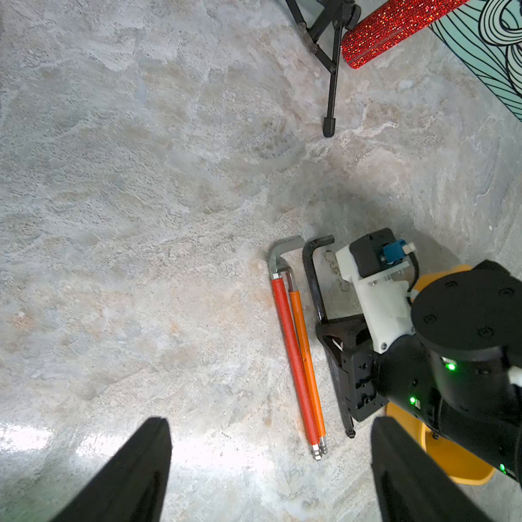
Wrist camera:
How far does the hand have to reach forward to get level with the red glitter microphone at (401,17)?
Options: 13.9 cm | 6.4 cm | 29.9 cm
29.9 cm
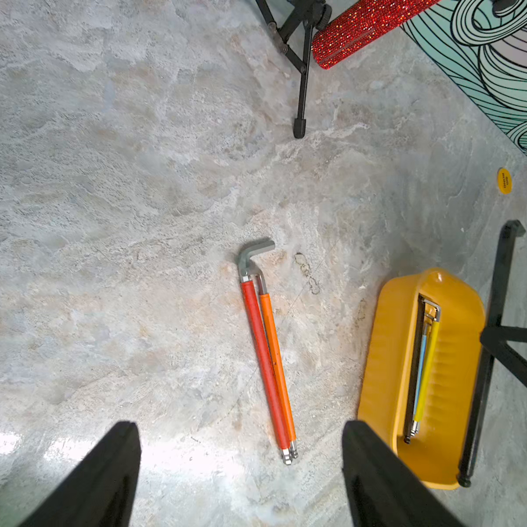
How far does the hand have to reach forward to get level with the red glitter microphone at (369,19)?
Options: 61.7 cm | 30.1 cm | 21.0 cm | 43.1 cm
30.1 cm
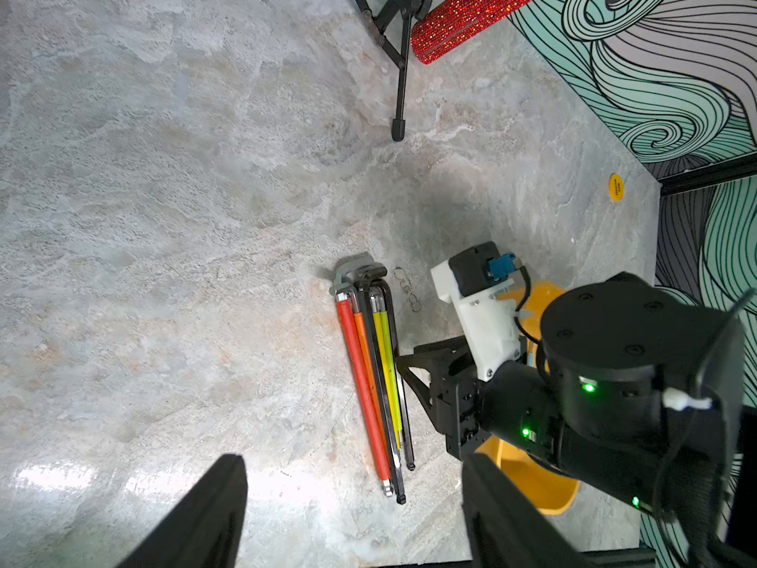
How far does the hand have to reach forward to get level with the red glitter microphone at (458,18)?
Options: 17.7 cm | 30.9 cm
30.9 cm
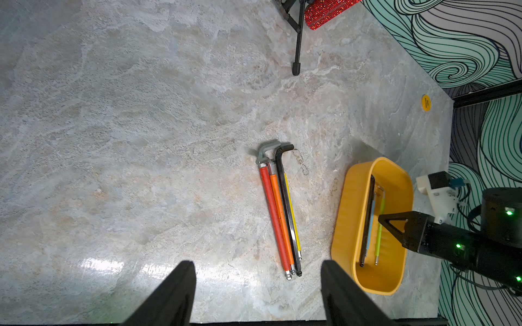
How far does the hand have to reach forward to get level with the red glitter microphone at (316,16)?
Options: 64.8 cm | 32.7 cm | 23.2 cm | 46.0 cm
32.7 cm
